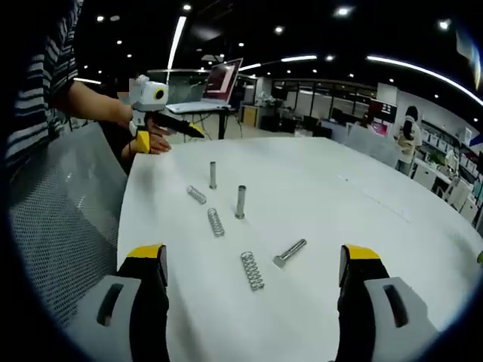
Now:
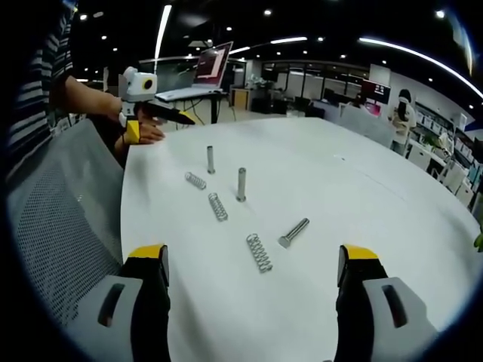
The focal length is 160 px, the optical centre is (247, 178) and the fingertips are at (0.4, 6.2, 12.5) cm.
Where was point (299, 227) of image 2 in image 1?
[296, 248]
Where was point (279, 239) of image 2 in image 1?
[274, 258]
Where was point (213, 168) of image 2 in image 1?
[215, 184]
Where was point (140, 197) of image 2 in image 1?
[142, 206]
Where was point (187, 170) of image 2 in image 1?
[189, 183]
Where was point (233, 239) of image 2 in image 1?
[228, 256]
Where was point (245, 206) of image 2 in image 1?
[243, 223]
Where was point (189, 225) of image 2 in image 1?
[186, 237]
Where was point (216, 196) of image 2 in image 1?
[214, 211]
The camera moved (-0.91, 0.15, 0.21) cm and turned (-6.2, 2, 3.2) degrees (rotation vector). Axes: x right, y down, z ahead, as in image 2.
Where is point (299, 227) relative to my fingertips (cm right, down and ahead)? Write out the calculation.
Match in image 1: (296, 248)
Lens distortion: small
Corrected for the turn = (296, 248) rotated by (6.2, -2, -3.2) degrees = (291, 225)
Disparity in x = 291 − 299 = -8 px, too small to triangulate
Depth ≈ 21.3 cm
Right of the camera ≈ 7.5 cm
Down from the camera ≈ 7.1 cm
From the fingertips = (right, down, depth) − fingertips = (7.5, 7.1, 21.3) − (0.4, 6.2, 12.5) = (7.1, 0.9, 8.8) cm
Would the fingertips close on that exact spot? no
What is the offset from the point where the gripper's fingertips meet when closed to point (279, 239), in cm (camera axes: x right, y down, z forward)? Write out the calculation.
Match in image 1: (274, 258)
Lens distortion: small
Corrected for the turn = (274, 258) rotated by (6.2, -2, -3.2) degrees = (271, 236)
Disparity in x = 271 − 279 = -8 px, too small to triangulate
Depth ≈ 19.7 cm
Right of the camera ≈ 4.2 cm
Down from the camera ≈ 8.1 cm
From the fingertips = (right, down, depth) − fingertips = (4.2, 8.1, 19.7) − (0.4, 6.2, 12.5) = (3.8, 1.9, 7.2) cm
Would the fingertips close on that exact spot? no
